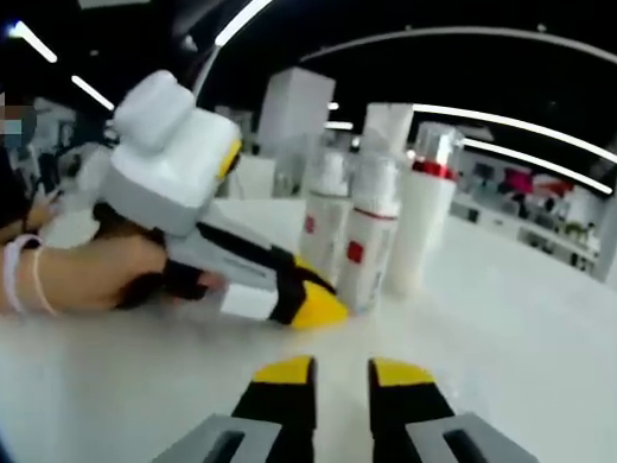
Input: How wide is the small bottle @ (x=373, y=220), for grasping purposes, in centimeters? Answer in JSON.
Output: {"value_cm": 3.5}
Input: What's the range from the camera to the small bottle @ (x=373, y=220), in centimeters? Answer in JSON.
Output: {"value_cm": 17.5}
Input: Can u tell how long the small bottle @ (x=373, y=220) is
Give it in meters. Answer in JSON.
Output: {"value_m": 0.124}
